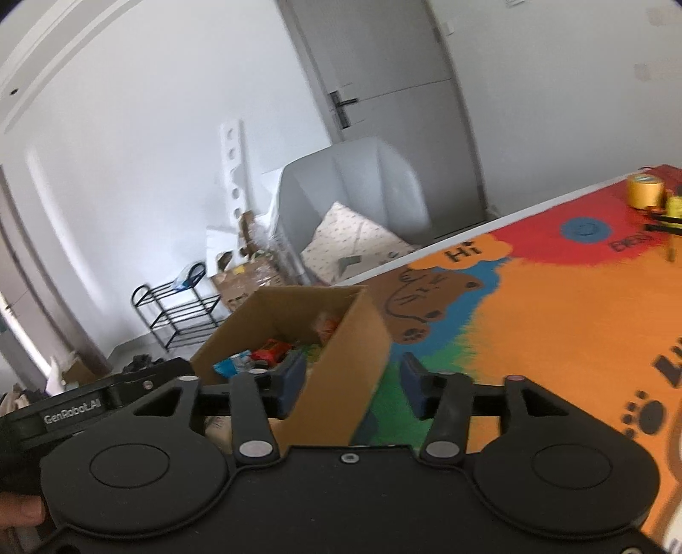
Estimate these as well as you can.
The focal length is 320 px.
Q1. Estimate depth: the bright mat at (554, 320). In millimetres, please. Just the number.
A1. 304

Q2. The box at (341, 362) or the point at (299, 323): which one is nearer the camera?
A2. box at (341, 362)

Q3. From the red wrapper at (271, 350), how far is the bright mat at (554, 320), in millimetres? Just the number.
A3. 324

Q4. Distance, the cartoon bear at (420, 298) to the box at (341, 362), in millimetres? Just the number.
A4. 207

